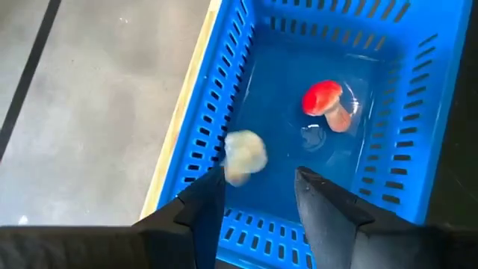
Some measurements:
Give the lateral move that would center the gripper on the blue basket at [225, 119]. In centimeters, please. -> Just about 2.0 cm left.
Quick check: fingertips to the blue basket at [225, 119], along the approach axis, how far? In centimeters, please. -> About 5.4 cm.
